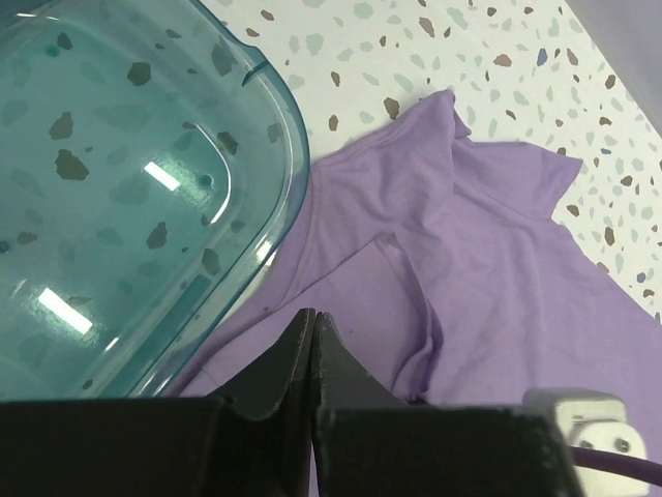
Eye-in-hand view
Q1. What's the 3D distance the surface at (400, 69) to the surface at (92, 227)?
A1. Approximately 0.282 metres.

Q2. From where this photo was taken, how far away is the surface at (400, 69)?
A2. Approximately 0.360 metres.

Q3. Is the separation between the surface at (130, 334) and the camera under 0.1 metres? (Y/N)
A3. N.

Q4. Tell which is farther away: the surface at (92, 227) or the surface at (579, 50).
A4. The surface at (579, 50).

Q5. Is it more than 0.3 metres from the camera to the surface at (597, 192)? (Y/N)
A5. Y.

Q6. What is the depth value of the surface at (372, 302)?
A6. Approximately 0.347 metres.

